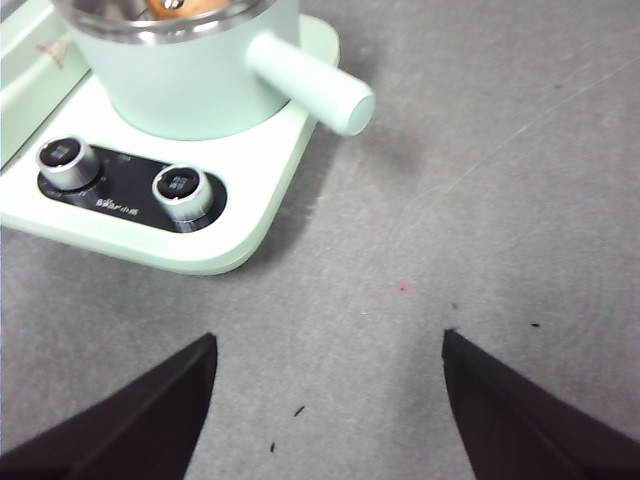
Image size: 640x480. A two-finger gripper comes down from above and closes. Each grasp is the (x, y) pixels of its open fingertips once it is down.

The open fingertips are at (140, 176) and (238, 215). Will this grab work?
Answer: Yes

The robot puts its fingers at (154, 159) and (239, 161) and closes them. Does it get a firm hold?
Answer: No

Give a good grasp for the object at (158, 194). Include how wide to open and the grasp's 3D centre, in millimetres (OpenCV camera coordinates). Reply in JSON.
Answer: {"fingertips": [[145, 215], [226, 182]], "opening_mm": 54, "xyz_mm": [-91, -26, 292]}

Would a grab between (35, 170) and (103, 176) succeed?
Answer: Yes

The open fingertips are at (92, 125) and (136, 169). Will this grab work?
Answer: No

